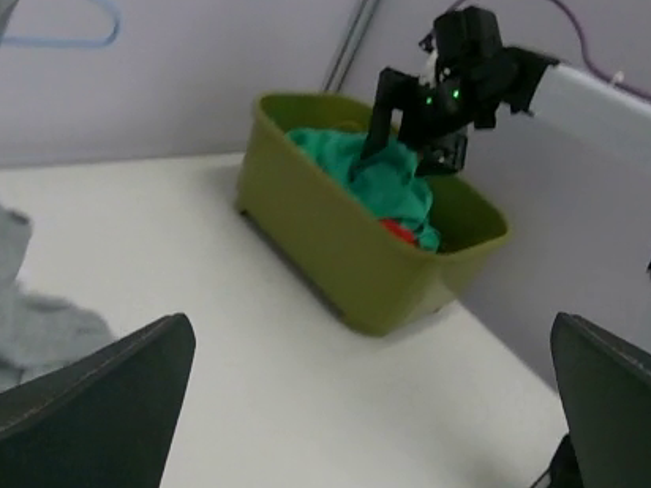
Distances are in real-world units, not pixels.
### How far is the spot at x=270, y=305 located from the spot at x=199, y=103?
about 39.4 centimetres

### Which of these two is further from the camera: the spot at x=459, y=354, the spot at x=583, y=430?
the spot at x=459, y=354

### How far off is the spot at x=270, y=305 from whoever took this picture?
about 81.4 centimetres

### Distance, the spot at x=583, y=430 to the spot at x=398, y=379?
about 69.3 centimetres

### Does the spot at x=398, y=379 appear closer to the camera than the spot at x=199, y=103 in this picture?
yep

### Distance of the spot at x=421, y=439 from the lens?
about 73.2 centimetres

